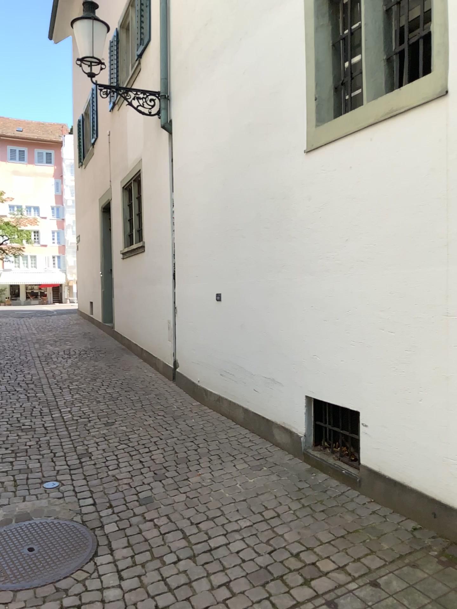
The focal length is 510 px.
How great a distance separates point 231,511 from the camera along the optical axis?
3186 millimetres

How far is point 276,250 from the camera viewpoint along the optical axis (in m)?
4.22

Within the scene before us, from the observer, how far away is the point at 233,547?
2.80m

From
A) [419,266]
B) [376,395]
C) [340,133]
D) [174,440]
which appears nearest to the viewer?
[419,266]

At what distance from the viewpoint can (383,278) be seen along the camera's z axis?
3.11 m

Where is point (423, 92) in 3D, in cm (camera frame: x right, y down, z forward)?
(108, -117, 283)

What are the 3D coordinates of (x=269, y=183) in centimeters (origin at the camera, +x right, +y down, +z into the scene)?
(33, -101, 428)

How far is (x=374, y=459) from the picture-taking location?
320cm

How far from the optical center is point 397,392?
302 centimetres

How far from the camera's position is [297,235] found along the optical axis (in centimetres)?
393

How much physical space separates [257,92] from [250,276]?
63.4 inches

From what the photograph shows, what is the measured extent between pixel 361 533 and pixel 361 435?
25.4 inches

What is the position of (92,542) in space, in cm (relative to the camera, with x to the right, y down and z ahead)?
(-80, 140, 296)

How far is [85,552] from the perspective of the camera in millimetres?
2865

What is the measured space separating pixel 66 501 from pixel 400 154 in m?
3.11

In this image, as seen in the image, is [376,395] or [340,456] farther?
[340,456]

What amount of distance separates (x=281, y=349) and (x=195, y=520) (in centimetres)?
157

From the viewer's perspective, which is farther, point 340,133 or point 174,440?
point 174,440

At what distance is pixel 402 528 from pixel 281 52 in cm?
353

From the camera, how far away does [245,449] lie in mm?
4145

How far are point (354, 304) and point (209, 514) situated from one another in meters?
1.63

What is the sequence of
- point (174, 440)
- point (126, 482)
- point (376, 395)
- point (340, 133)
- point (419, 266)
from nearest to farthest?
point (419, 266), point (376, 395), point (340, 133), point (126, 482), point (174, 440)
